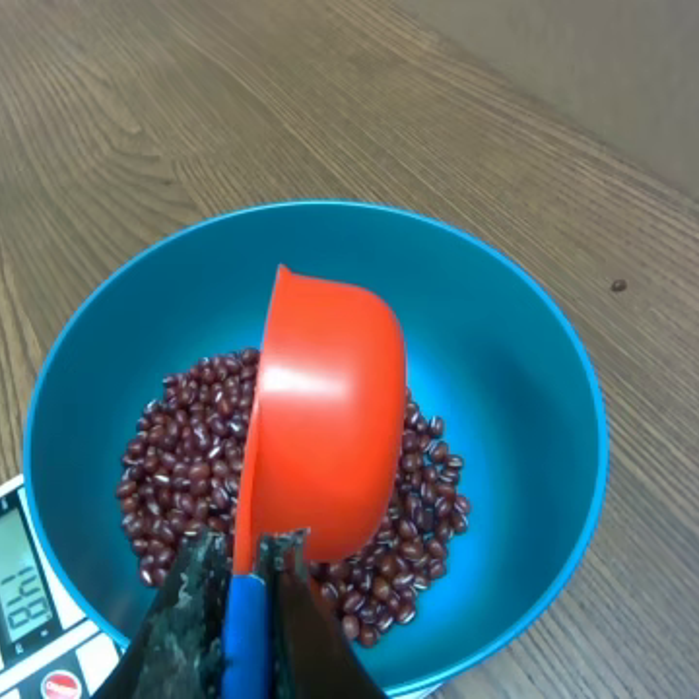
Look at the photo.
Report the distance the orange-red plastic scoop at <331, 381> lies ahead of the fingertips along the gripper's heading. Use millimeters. Close to 31 mm.
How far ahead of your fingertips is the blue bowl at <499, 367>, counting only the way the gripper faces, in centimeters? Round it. 13 cm forward.
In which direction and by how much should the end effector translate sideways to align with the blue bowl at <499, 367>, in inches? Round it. Should be 3 in right.
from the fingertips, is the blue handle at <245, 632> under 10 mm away No
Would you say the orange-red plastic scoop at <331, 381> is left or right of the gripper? I'm going with right.
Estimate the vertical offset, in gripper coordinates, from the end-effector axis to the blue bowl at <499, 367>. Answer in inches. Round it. The gripper should go 1 in down.
